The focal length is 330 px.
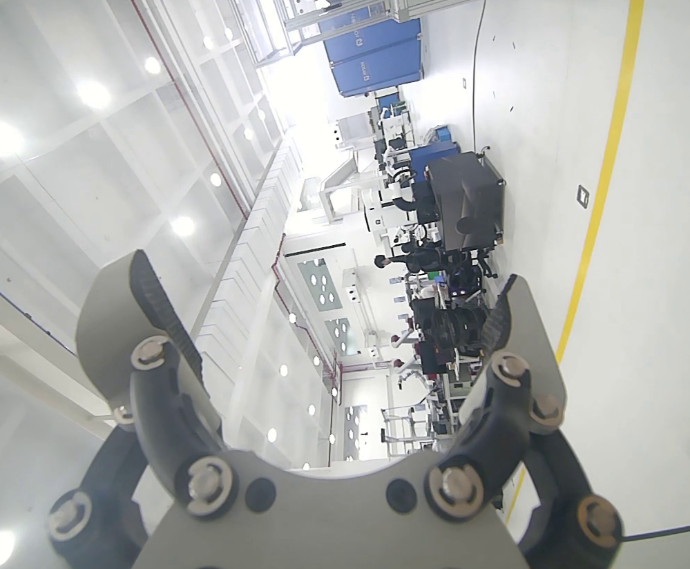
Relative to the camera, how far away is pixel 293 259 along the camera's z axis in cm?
749.6

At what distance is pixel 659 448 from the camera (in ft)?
4.283

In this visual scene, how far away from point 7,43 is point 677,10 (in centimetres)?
540.2

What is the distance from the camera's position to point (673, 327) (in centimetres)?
113.9

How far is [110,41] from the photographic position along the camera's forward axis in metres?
4.241

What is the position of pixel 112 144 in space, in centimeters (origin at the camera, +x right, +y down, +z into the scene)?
(-306.0, -183.2, 405.9)

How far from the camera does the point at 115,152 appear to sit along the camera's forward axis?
4.135 m

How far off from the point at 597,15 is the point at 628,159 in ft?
1.959

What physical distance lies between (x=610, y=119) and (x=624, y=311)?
841 mm

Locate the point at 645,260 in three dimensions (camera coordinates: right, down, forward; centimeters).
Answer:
(117.8, -9.0, 125.7)

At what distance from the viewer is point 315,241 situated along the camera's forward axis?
7.369 m

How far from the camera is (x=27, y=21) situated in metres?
3.133

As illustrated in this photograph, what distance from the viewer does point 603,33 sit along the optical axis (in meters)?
1.190

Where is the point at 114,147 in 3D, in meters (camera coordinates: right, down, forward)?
(-3.054, -1.803, 4.081)

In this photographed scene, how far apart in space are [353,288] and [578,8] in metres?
6.521

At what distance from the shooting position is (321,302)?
7.895 m

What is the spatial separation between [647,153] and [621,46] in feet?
1.372

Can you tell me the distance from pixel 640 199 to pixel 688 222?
10.58 inches
